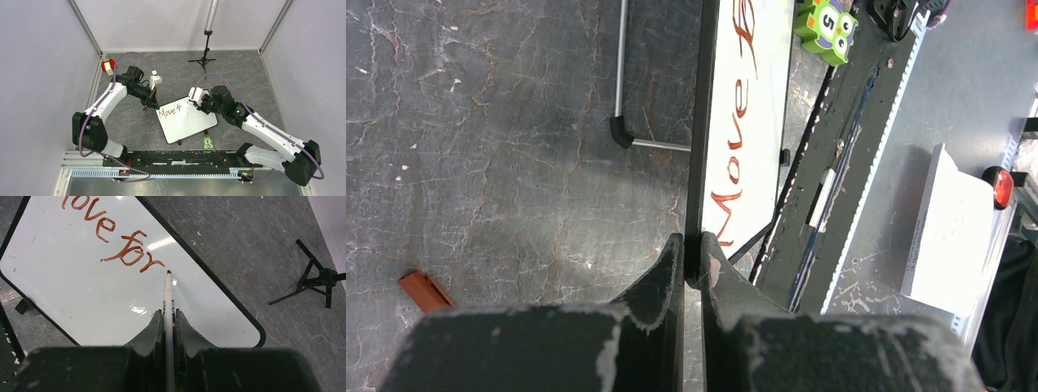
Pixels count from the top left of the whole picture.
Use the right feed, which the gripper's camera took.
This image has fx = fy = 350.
If I wanted my jaws lined up with the reddish marker cap at 424,290, how far would I slide sideways?
16.7cm left

